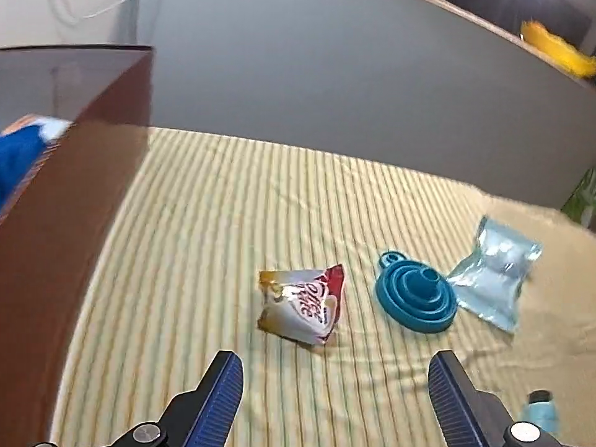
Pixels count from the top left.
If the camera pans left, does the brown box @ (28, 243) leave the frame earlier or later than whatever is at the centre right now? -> Later.
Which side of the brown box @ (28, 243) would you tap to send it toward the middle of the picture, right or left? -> Left.
